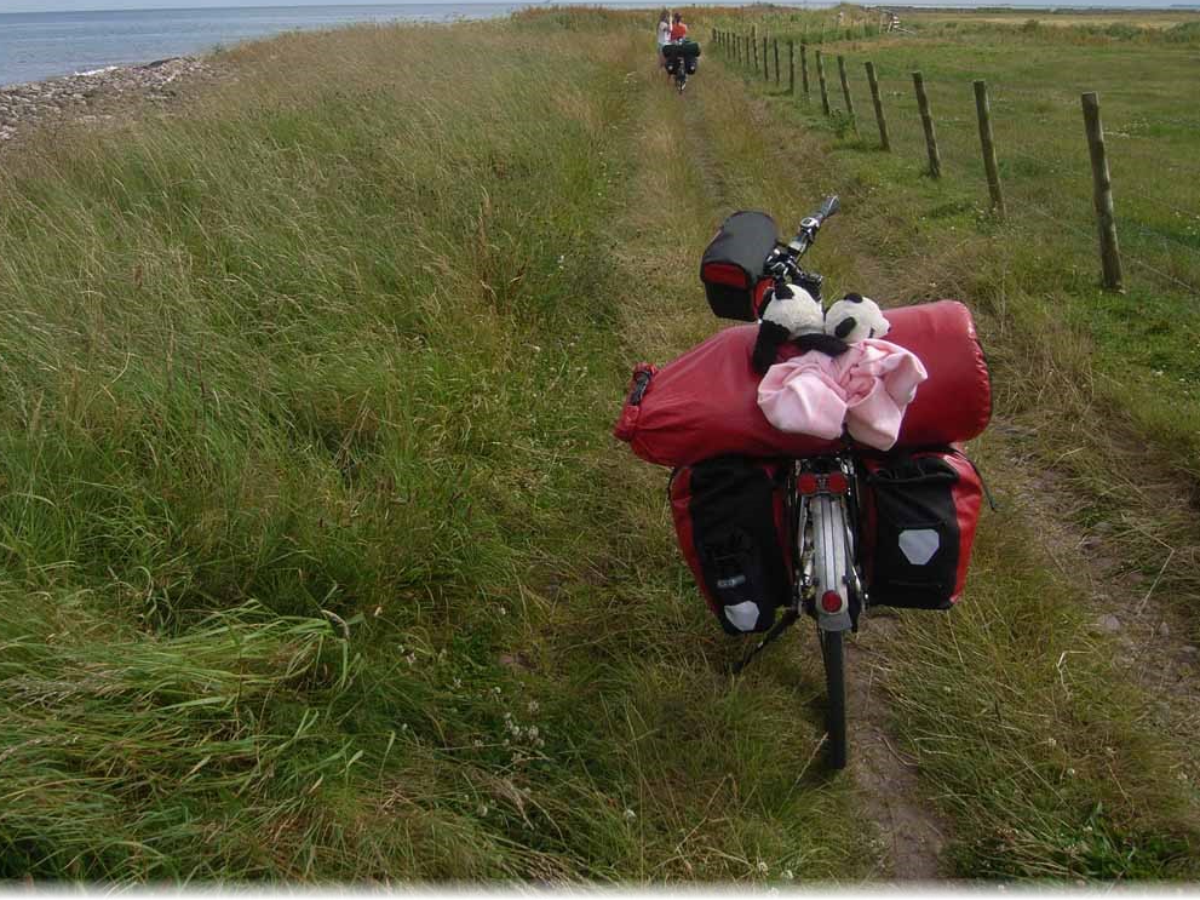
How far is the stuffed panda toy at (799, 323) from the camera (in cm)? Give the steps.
Edge pixels: (752, 349), (846, 349)
Real size ≈ 24.8 cm
Size in the image = 846 - 752 = 94 px
Focal length ≈ 980 px
Depth = focal length * real size / size in the image = 980 * 24.8 / 94 = 258.6 cm
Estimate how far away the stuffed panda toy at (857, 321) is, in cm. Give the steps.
Edge pixels: (824, 322), (889, 322)
Real size ≈ 16.9 cm
Size in the image = 889 - 824 = 65 px
Depth = focal length * real size / size in the image = 980 * 16.9 / 65 = 254.8 cm
